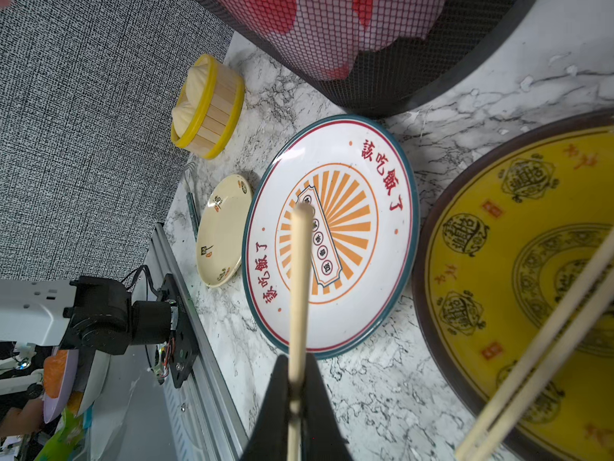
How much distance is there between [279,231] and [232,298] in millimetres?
119

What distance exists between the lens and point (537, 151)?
5.51 inches

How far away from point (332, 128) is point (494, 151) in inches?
5.22

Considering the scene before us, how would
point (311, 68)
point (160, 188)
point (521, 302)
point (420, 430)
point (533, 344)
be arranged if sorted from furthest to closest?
1. point (160, 188)
2. point (311, 68)
3. point (420, 430)
4. point (521, 302)
5. point (533, 344)

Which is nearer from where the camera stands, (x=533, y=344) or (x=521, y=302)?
(x=533, y=344)

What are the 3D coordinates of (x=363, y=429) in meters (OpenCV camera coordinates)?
(0.039, 0.130, 0.186)

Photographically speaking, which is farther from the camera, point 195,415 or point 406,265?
point 195,415

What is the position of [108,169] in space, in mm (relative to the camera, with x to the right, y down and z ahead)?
(-459, -131, 570)

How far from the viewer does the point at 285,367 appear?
0.085 m

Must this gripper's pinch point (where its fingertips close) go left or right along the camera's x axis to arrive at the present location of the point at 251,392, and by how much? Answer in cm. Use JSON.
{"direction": "left", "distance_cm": 5.7}

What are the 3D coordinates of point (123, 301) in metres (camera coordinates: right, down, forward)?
(-0.270, 0.097, 0.370)

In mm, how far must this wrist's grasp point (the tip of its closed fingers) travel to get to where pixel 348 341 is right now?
93

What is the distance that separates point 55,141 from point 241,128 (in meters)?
0.410

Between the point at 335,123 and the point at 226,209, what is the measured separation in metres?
0.227

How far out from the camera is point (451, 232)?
0.537ft

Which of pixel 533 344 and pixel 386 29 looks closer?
pixel 533 344

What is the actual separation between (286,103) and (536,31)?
0.839 feet

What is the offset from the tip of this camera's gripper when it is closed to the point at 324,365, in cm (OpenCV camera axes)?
(1.8, 5.7, 12.3)

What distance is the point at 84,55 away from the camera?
1.576 ft

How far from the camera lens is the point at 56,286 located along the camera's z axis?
13.25 inches

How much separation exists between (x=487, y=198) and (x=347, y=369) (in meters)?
0.148

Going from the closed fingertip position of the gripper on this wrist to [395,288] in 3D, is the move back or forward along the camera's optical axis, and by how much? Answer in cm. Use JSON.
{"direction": "forward", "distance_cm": 6.9}

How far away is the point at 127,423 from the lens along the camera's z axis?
0.504 metres

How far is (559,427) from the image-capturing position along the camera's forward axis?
0.393 feet

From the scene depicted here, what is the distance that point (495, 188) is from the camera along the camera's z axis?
153 mm

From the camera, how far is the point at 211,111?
1.368 ft

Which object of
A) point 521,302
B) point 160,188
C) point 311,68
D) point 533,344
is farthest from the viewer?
point 160,188
